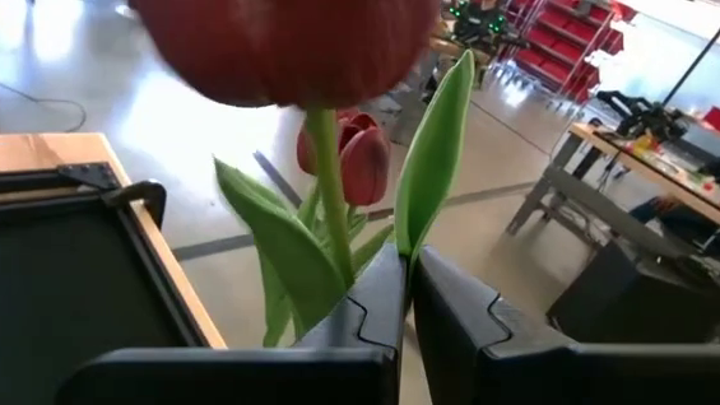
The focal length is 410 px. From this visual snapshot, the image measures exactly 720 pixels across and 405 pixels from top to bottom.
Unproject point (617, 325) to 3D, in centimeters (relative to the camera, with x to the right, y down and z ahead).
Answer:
(120.6, 57.5, 188.1)

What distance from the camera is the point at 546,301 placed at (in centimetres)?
224.0

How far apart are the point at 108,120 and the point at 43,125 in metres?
0.283

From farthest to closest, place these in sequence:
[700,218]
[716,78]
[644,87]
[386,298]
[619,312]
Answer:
[644,87] → [716,78] → [700,218] → [619,312] → [386,298]

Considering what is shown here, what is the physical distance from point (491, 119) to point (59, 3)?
4.076 m

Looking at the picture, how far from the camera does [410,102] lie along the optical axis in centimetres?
317.9

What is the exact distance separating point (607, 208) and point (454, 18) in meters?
1.770

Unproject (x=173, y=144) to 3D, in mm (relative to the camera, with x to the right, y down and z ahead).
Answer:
(-985, -309, 2223)

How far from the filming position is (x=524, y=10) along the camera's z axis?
5.766 m

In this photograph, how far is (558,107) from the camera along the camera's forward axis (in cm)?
597.4

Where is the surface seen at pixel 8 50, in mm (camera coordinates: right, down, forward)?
(-1962, -851, 2350)

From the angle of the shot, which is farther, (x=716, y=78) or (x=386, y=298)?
(x=716, y=78)

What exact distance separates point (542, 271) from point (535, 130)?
2.870 metres

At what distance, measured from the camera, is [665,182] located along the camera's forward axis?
77.82 inches

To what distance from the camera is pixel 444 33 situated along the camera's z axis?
3.034 meters

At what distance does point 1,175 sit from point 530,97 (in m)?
6.413

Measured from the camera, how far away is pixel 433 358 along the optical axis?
0.268ft

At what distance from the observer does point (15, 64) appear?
227.0 cm

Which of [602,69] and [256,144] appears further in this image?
[602,69]

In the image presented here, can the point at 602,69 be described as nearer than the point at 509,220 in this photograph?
No

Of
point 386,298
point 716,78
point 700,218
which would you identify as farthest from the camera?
point 716,78

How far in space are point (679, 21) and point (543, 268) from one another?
4.383 metres

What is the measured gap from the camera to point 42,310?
1.376ft
